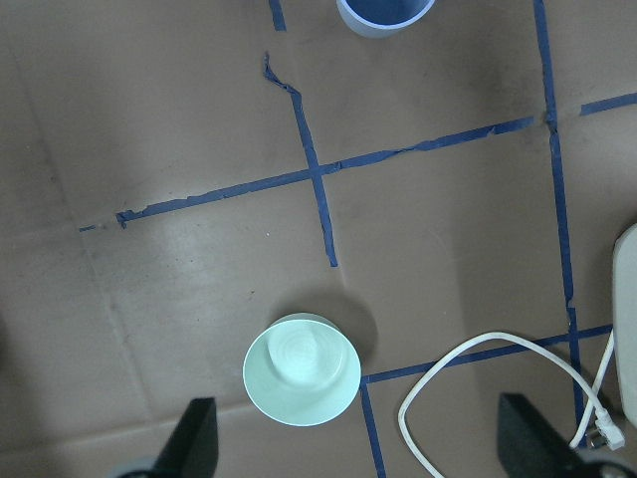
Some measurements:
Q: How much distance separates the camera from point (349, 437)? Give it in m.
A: 0.533 meters
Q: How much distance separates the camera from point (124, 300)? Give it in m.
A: 0.490 meters
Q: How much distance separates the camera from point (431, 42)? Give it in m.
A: 0.428 meters
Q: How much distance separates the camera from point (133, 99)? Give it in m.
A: 0.439 meters
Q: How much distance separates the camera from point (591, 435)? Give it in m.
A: 0.528 meters
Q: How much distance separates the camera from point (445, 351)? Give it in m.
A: 0.506 meters
